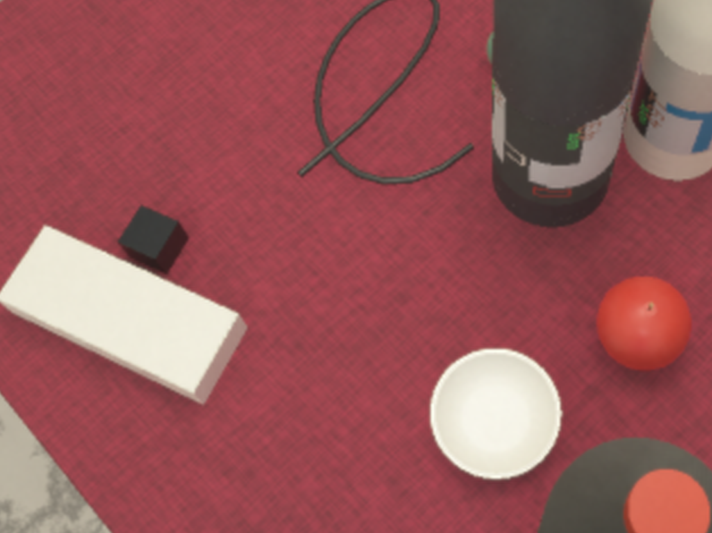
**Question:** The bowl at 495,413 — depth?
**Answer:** 735 mm

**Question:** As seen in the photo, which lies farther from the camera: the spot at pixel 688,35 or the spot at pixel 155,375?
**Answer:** the spot at pixel 155,375

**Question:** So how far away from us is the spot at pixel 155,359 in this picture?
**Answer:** 747 mm

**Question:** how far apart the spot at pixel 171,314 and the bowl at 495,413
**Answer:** 228 mm

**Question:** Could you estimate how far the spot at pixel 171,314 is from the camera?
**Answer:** 757 mm

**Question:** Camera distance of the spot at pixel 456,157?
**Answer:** 805 mm

